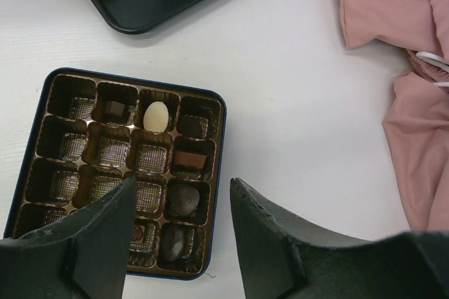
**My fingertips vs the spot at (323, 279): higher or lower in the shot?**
Higher

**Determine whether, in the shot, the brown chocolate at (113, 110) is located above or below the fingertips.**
Above

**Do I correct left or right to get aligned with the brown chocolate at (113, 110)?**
Left

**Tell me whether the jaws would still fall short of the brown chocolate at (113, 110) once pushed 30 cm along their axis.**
Nope

